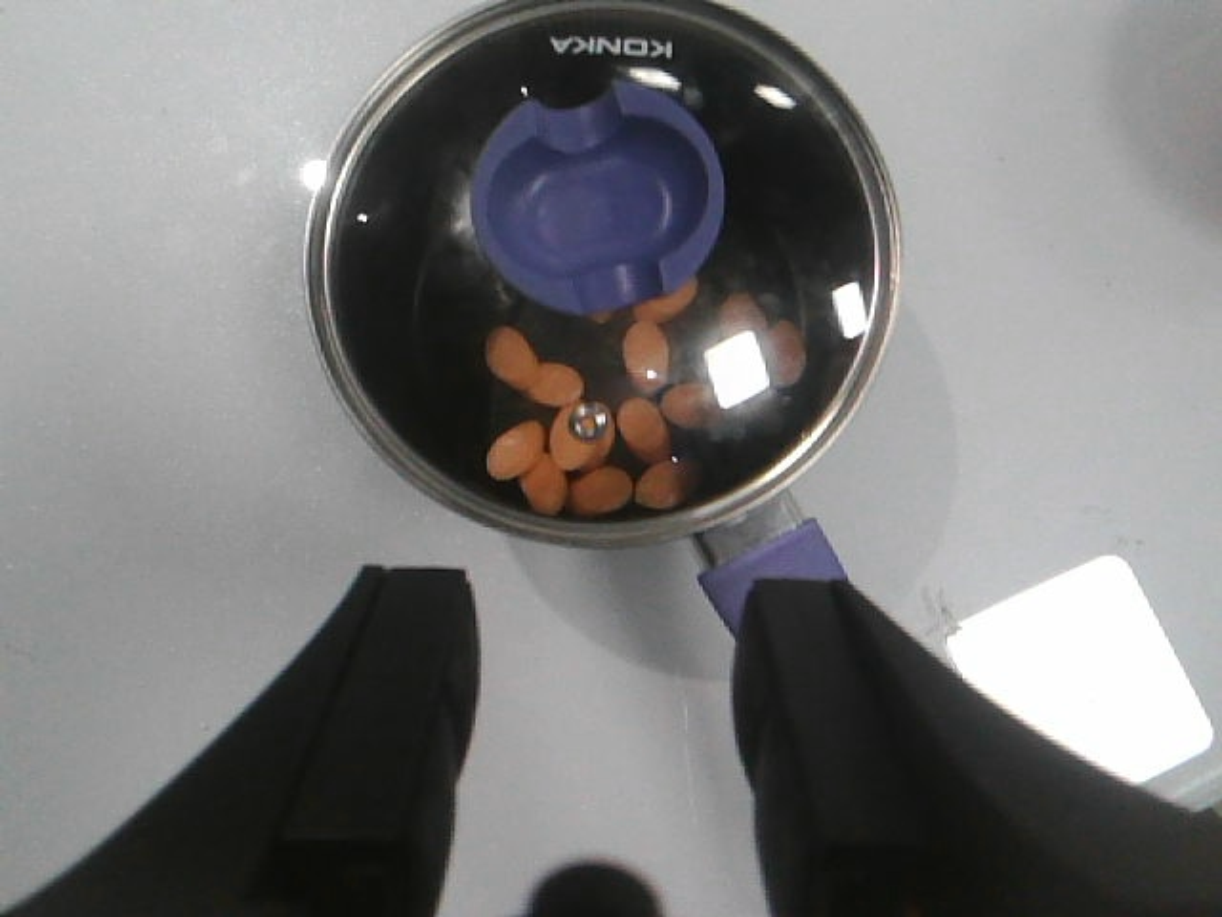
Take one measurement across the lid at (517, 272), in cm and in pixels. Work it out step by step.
Actual size ≈ 17.1 cm
Opposite edges: (308, 272), (894, 272)
Size in the image = 894 − 308 = 586 px
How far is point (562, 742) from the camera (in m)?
0.341
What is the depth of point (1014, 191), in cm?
36.6
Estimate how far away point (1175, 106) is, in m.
0.370
